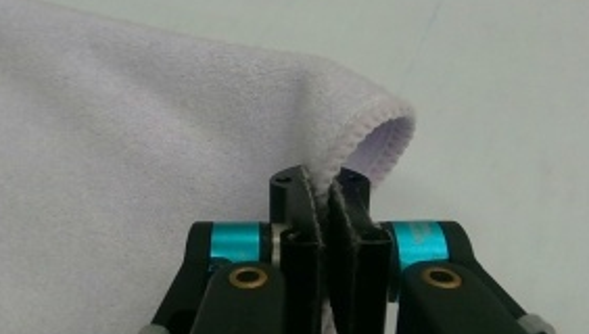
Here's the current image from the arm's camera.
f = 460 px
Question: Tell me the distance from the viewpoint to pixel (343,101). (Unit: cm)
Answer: Around 11.4 centimeters.

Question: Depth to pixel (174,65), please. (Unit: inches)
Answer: It's about 6.4 inches away.

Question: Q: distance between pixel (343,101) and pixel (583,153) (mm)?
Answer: They're about 116 millimeters apart.

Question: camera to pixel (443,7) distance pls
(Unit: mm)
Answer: Somewhere near 235 millimeters.

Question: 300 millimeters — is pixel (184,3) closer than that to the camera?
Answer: Yes.

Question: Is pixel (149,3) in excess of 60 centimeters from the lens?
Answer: No.

